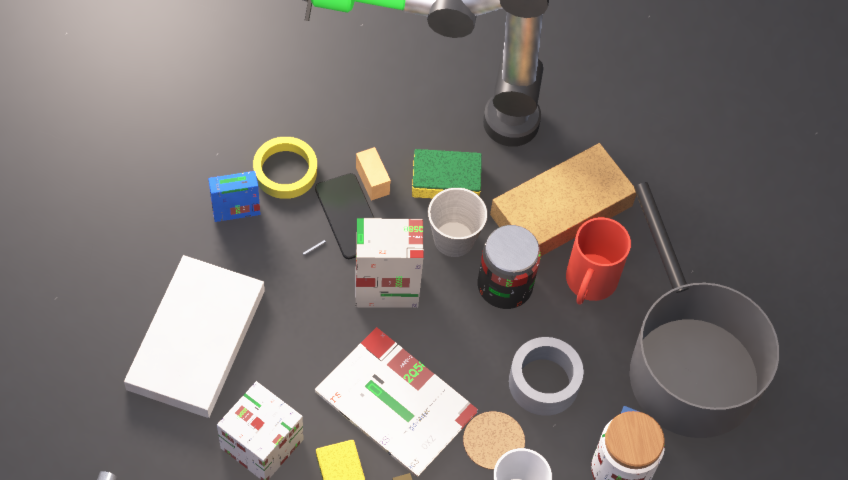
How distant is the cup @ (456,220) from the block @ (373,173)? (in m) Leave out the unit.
0.15
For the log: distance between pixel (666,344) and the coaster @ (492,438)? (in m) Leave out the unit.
0.31
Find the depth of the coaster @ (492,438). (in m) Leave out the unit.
2.36
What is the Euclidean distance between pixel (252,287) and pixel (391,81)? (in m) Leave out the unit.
0.45
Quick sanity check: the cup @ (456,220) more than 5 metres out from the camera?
no
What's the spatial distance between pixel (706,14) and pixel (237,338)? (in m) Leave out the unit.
0.99
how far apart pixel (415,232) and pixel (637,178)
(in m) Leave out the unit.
0.44
